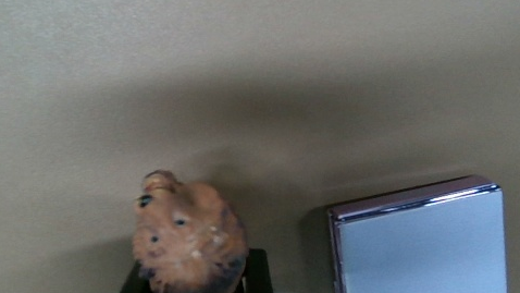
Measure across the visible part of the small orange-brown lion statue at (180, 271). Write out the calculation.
True size ≈ 3.2 cm
Edge pixels: (139, 271), (244, 271)
Size in pixels = 244 - 139 = 105 px
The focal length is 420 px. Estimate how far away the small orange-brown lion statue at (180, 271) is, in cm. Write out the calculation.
Depth = focal length · true size / size in pixels = 420 · 3.2 / 105 = 12.8 cm
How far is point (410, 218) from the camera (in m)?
0.175
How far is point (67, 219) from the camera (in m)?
0.176
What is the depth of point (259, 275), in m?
0.140
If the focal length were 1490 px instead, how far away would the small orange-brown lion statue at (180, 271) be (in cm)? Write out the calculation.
Depth = focal length · true size / size in pixels = 1490 · 3.2 / 105 = 45.4 cm
